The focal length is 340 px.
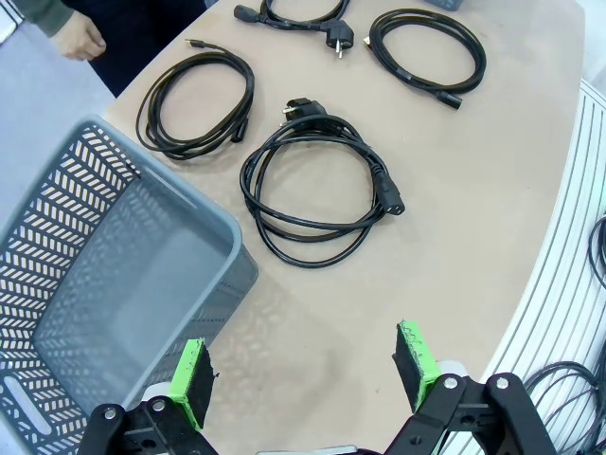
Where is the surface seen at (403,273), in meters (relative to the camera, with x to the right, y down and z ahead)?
(0.098, 0.029, 0.346)

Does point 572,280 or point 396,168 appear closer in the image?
point 396,168

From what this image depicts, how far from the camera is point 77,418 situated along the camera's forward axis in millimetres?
294

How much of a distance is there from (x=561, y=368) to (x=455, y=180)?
15.15 inches

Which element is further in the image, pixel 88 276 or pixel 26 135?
pixel 26 135

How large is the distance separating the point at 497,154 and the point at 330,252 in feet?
0.81

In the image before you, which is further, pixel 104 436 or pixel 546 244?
pixel 546 244

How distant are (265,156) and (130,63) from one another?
521 millimetres

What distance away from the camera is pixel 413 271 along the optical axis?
347 mm

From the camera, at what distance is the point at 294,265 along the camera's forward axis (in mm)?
352

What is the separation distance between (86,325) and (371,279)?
337 millimetres

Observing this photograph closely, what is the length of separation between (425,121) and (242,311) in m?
0.31

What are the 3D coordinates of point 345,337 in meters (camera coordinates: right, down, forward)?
(0.036, 0.093, 0.334)

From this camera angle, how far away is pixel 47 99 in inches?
52.73

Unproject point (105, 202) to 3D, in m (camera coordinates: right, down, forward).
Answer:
(-0.245, -0.051, 0.358)

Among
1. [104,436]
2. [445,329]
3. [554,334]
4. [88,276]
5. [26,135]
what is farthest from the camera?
[26,135]

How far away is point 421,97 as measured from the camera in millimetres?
395

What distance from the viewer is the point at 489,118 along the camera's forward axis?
387 millimetres

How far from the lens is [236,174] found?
1.238 ft

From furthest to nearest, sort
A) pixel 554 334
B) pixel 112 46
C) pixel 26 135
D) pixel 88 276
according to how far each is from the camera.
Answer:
1. pixel 26 135
2. pixel 112 46
3. pixel 554 334
4. pixel 88 276

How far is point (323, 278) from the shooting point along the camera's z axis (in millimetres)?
348

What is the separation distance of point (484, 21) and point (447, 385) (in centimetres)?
59.4

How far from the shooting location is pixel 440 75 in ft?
1.32
